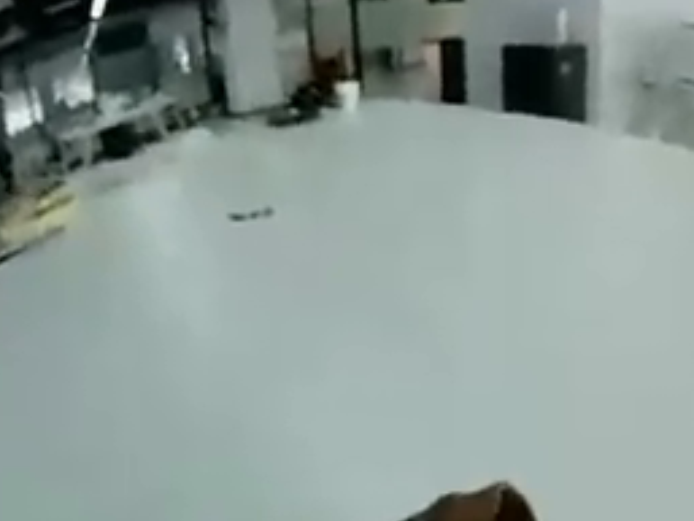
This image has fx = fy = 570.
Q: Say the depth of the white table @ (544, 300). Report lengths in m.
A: Approx. 0.442m.
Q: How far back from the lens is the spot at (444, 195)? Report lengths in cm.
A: Approx. 74.0cm.
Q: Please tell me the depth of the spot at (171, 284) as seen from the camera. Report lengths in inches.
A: Approx. 24.5in.
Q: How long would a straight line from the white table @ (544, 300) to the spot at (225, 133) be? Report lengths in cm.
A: Approx. 143.6cm.
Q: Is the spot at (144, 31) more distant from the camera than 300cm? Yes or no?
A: Yes.
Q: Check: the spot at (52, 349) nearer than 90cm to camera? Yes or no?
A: Yes.
